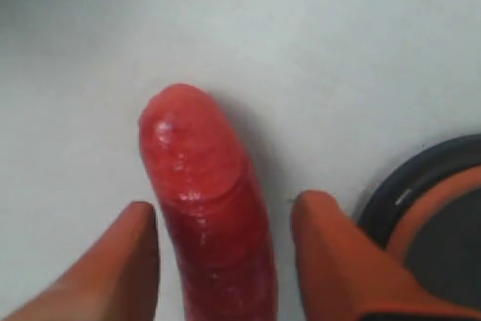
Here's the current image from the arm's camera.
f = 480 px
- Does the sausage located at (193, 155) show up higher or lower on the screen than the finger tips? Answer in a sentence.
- In the image, the sausage located at (193, 155) appears higher than the finger tips.
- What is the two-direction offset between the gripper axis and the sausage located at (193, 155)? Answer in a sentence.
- Move the gripper 1.0 cm to the left and 2.0 cm up.
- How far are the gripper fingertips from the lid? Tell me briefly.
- The lid is 9.6 cm away.
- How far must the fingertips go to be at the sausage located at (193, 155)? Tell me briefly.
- Around 2.3 cm to the sausage.
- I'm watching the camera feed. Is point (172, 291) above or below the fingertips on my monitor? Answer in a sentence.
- In the photo, point (172, 291) is below the fingertips.
